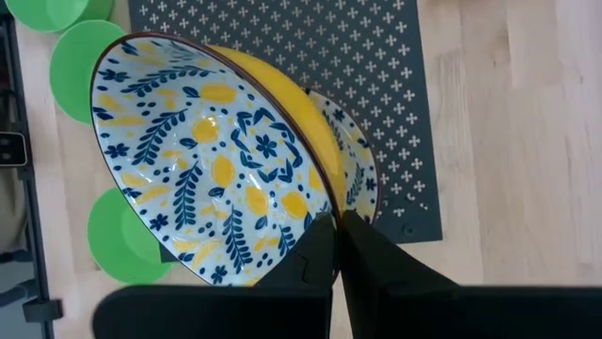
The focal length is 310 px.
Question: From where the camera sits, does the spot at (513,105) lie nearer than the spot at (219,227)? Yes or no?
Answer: No

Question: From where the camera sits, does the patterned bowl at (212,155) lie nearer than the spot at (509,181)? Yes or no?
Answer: Yes

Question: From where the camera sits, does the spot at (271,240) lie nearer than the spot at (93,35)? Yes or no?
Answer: Yes

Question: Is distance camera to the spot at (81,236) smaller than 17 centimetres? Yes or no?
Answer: No

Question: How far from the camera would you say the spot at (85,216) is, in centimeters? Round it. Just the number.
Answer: 40

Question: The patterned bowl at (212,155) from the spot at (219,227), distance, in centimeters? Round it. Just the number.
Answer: 4

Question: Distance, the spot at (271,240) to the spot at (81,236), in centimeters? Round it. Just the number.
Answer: 38

